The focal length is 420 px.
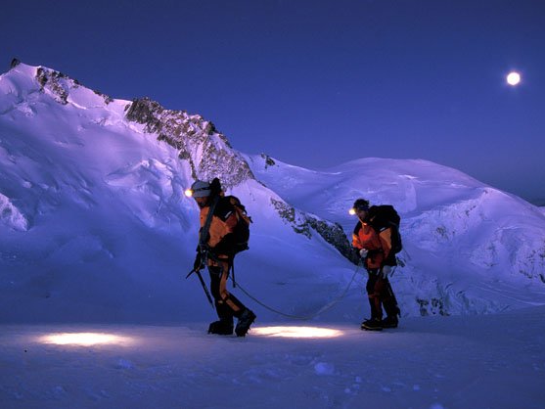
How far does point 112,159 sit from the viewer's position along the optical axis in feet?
60.8

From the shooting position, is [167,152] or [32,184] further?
[167,152]

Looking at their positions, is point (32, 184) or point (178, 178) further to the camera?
point (178, 178)

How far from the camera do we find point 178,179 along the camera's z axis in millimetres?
19906

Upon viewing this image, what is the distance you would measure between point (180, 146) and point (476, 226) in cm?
3240

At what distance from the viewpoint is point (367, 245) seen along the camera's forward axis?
25.2 feet

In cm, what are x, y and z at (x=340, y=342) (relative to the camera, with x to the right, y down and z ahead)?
(88, 178, 537)

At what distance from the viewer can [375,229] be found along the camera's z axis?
7.68 metres

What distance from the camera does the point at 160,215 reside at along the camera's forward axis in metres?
17.4

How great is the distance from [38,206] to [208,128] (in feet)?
41.2

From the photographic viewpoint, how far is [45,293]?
9.19m

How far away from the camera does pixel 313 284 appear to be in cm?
1758

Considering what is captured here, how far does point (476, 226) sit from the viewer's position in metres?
41.7

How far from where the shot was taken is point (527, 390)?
3219 mm

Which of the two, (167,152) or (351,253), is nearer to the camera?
(167,152)

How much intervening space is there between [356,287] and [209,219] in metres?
14.2

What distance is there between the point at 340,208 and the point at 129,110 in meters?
22.3

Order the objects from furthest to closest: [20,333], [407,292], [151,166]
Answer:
[407,292]
[151,166]
[20,333]

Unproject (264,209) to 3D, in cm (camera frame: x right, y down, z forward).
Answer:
(-44, 29, 2271)

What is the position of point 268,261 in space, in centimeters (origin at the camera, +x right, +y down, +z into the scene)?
(-18, 255, 1855)

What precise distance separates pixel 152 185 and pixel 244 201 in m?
5.61

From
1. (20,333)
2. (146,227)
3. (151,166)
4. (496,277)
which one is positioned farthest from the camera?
(496,277)

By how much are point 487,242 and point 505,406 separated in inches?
1662
